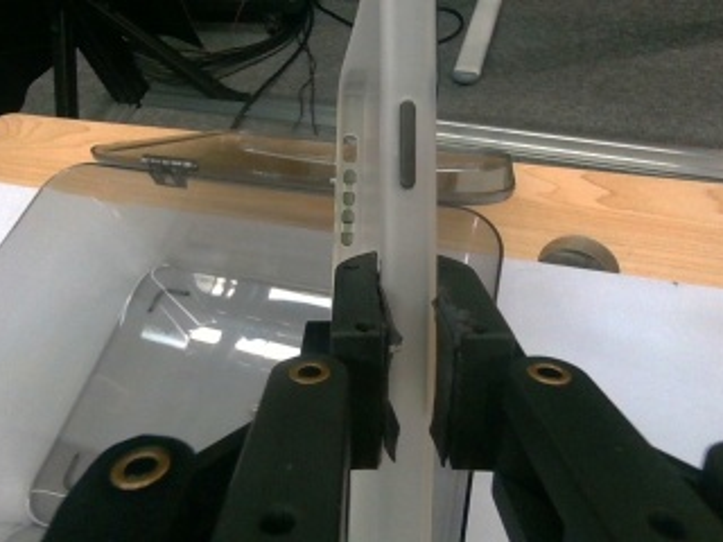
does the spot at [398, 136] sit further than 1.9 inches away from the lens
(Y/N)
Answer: Y
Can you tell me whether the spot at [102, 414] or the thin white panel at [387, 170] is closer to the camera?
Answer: the thin white panel at [387, 170]
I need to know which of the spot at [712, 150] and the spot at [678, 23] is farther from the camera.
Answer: the spot at [678, 23]
